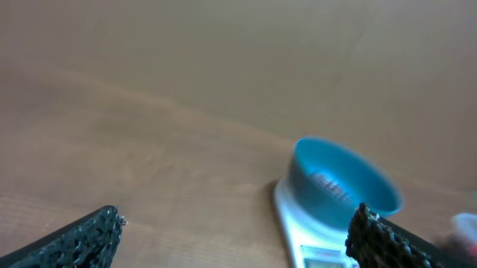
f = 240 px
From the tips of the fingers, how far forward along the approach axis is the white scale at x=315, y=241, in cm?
The white scale at x=315, y=241: 16.1 centimetres.
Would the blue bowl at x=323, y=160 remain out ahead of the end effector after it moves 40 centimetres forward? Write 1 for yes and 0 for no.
0
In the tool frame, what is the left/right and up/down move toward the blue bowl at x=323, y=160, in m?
The alignment correction needed for the blue bowl at x=323, y=160 in the gripper's frame is 0.154 metres to the right and 0.165 metres down.
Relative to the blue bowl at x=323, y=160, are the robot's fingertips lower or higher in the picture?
In the picture, the robot's fingertips appear lower than the blue bowl at x=323, y=160.
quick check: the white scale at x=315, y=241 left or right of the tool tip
It's right for the white scale at x=315, y=241.
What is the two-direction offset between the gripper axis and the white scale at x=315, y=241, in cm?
It's 10.4 centimetres to the right and 20.3 centimetres down in the gripper's frame.
